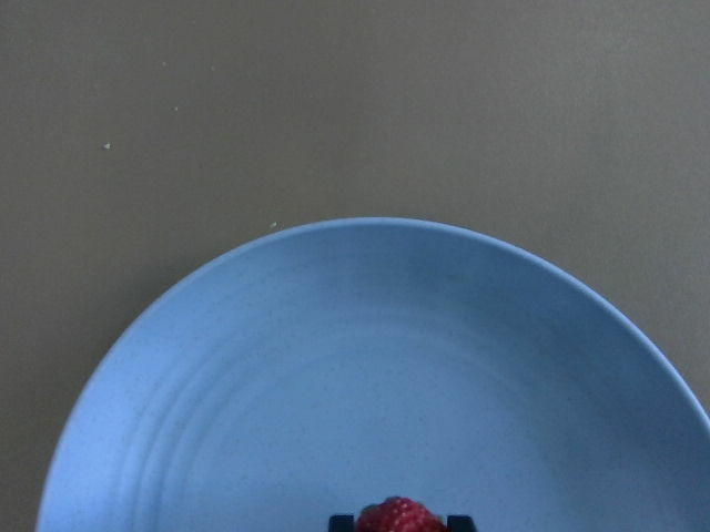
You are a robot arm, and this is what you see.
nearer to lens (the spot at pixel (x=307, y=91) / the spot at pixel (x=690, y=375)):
spot at pixel (x=690, y=375)
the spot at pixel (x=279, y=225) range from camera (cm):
21.2
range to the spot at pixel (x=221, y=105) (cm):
22.5
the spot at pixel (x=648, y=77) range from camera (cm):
20.0
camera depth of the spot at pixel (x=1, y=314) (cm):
22.4
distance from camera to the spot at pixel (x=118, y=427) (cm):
18.2
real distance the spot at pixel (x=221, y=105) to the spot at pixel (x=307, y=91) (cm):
3.9
